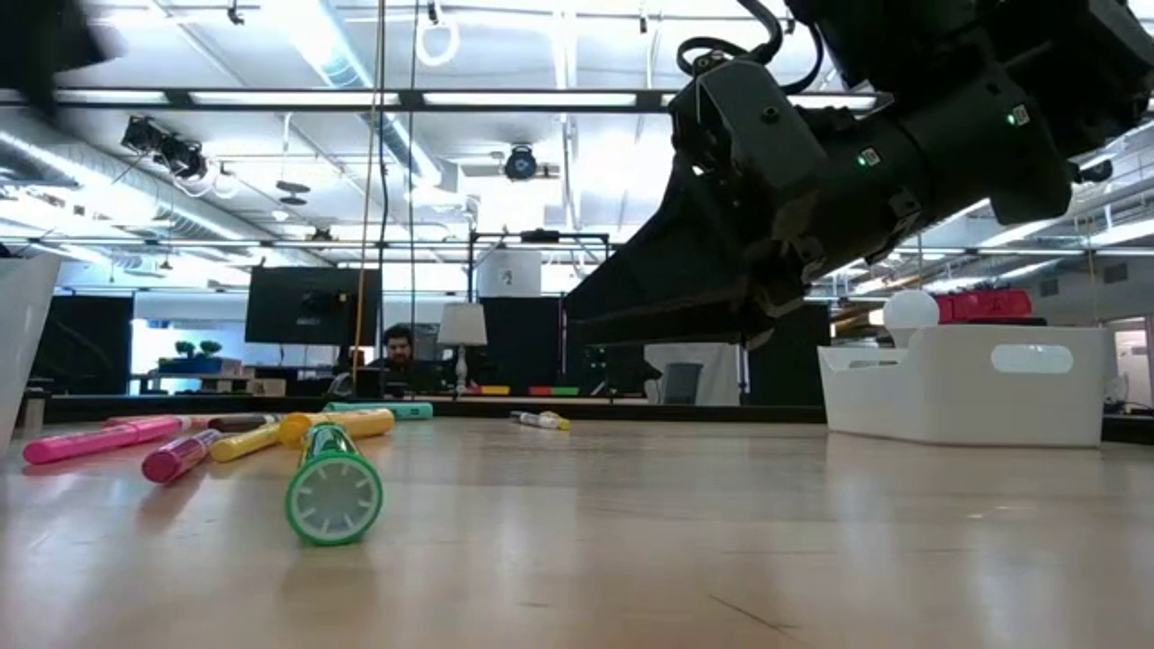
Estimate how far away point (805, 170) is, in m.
0.173
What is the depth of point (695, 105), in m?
0.193
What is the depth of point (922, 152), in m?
0.234
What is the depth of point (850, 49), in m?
0.250
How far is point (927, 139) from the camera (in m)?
0.234
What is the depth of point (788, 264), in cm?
24.9
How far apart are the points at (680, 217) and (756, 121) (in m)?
0.062
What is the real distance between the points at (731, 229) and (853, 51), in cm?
10.7
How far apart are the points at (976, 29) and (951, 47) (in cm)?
1.4
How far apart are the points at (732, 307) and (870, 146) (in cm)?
9.5
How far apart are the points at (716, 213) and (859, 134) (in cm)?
8.0
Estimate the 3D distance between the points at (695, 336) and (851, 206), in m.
0.090
